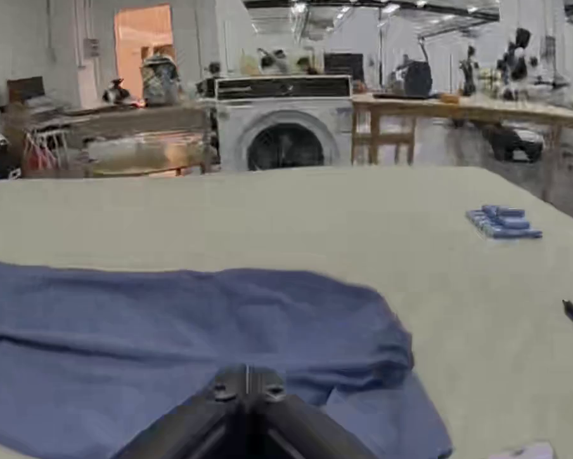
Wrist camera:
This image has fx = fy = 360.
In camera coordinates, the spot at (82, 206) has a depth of 82.9 centimetres.
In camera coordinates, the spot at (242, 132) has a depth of 156.7 centimetres.
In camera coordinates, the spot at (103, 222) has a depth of 73.0 centimetres.
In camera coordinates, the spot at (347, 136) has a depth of 158.1 centimetres.
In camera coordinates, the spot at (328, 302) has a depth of 42.8 centimetres.
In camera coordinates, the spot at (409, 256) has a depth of 57.9 centimetres.
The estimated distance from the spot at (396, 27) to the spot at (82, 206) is 894.7 centimetres.
